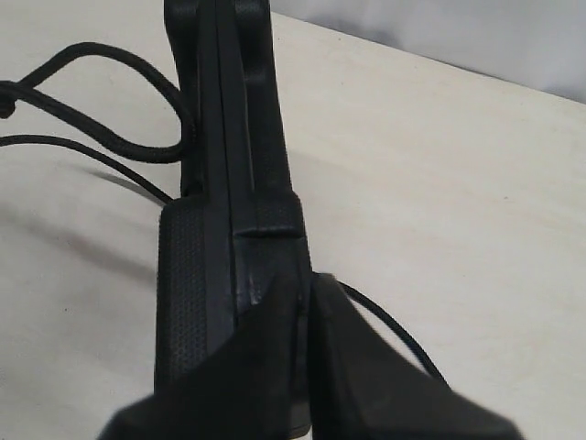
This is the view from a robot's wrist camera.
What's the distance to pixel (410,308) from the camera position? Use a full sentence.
The distance from the camera to pixel (410,308) is 39.5 cm.
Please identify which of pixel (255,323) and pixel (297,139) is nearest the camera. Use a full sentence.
Between pixel (297,139) and pixel (255,323), the nearer to the camera turns out to be pixel (255,323).
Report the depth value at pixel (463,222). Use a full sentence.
Pixel (463,222) lies at roughly 44.4 cm from the camera.
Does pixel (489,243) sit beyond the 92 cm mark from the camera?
no
